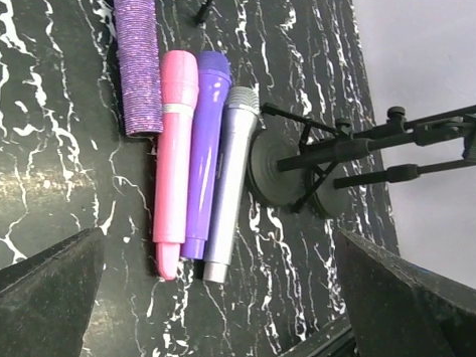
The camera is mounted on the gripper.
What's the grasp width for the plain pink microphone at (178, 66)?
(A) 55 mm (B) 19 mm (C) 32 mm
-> C
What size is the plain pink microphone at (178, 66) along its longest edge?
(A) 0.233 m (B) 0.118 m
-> A
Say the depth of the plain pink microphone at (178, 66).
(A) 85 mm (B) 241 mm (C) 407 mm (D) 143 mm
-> C
